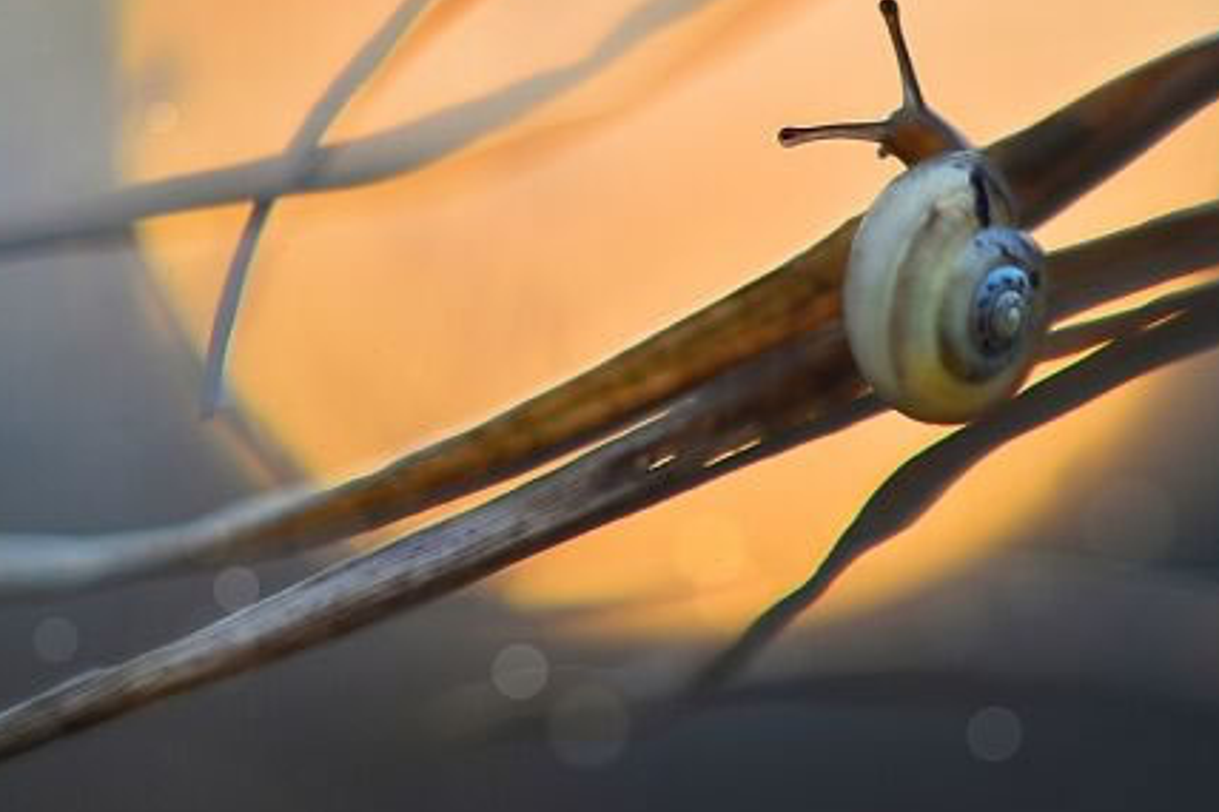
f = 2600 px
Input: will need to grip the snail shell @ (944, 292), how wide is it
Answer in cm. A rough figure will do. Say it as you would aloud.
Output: One centimetre
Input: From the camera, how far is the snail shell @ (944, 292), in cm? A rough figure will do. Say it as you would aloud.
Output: Eleven centimetres
